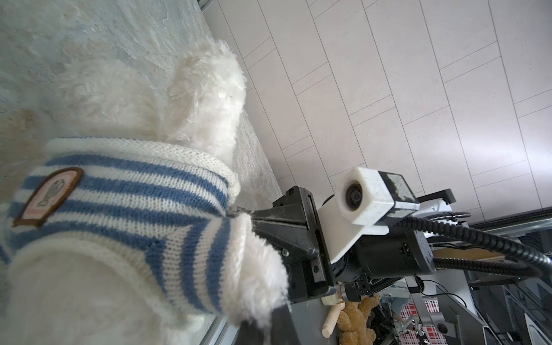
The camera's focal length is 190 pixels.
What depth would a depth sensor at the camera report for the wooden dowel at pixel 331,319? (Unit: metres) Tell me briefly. Approximately 0.660m.
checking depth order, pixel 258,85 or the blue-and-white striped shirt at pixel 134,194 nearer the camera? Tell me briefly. Should be the blue-and-white striped shirt at pixel 134,194.
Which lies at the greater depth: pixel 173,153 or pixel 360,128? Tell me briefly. That's pixel 360,128.
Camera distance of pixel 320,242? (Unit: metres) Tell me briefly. Roughly 0.181m.
